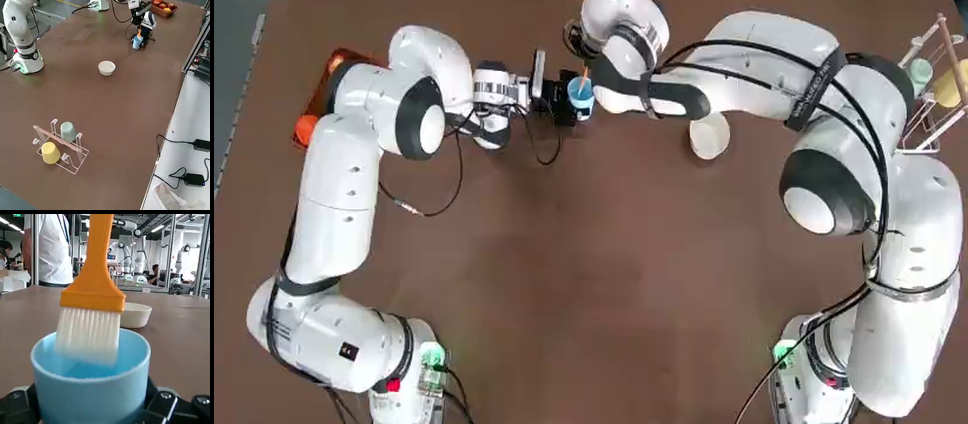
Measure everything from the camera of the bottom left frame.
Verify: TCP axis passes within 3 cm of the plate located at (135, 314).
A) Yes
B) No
B) No
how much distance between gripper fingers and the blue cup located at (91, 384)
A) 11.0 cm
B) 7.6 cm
B) 7.6 cm
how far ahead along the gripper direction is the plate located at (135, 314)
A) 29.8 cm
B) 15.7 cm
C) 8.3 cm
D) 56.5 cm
A) 29.8 cm
